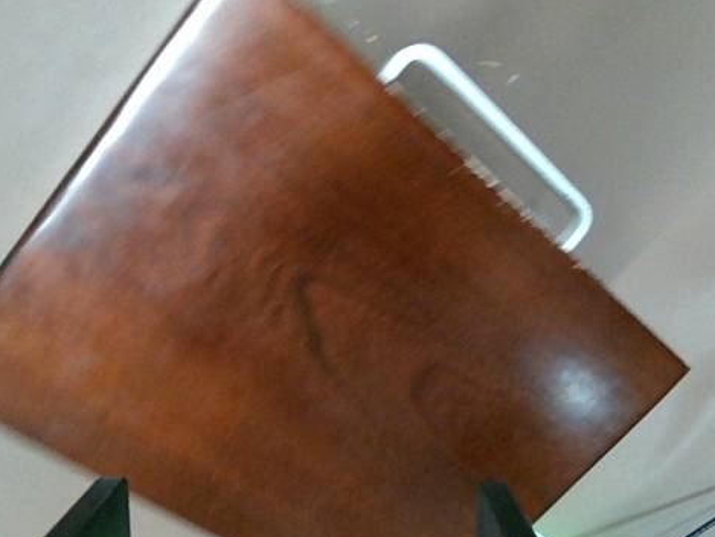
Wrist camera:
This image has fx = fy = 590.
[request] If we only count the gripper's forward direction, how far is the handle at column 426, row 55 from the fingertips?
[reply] About 327 mm.
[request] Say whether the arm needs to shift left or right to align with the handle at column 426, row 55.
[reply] I'm going with right.
